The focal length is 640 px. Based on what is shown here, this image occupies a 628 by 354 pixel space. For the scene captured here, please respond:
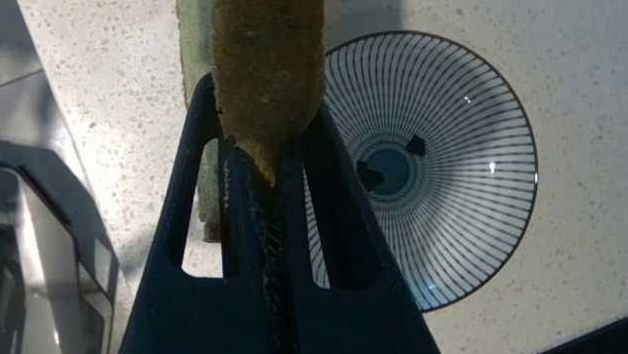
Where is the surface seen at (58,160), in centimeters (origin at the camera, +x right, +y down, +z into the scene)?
(-50.1, -3.1, 120.0)

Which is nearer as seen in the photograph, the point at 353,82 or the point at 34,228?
the point at 353,82

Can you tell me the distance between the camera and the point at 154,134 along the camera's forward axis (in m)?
0.406

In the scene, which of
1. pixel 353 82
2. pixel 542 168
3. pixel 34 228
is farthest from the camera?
pixel 34 228

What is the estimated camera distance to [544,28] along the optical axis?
466mm

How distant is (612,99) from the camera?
484 mm

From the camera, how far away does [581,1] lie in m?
0.471

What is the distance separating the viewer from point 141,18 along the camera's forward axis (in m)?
0.396

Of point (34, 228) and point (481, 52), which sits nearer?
point (481, 52)

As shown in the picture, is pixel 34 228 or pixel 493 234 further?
pixel 34 228

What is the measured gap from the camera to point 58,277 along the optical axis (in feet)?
3.388

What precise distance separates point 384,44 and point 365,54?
13mm

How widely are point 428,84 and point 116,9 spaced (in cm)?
20.8

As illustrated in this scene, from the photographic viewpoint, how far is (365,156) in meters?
0.435

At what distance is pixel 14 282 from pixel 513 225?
2.815 ft

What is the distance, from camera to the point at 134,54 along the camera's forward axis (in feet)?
1.305

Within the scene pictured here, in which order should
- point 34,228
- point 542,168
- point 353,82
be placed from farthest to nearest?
point 34,228 → point 542,168 → point 353,82

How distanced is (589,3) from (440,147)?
0.484 ft

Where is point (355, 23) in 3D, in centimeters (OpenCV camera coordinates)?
(2.6, -10.2, 43.0)

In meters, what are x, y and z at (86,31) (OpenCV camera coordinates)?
(-0.146, -0.093, 0.390)

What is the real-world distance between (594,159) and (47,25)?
1.257ft

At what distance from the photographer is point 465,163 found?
44.9cm

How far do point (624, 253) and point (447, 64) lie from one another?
193mm
